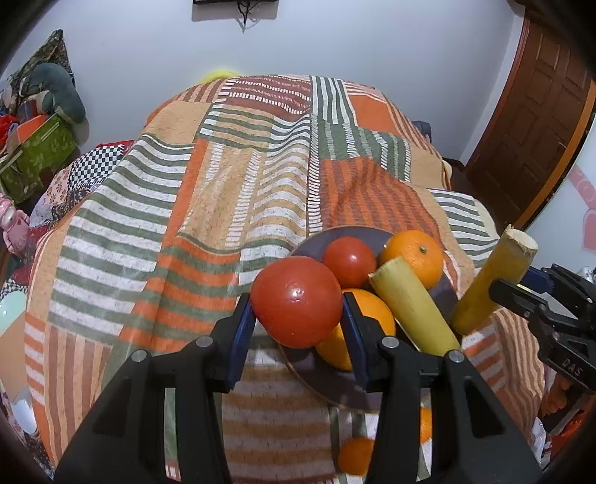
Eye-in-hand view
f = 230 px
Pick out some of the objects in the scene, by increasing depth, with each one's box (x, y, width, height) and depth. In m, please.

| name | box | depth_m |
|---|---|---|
| orange fruit | [315, 289, 81, 82] | 0.139 |
| dark gray plate | [280, 226, 177, 186] | 0.142 |
| orange fruit | [379, 230, 64, 59] | 0.185 |

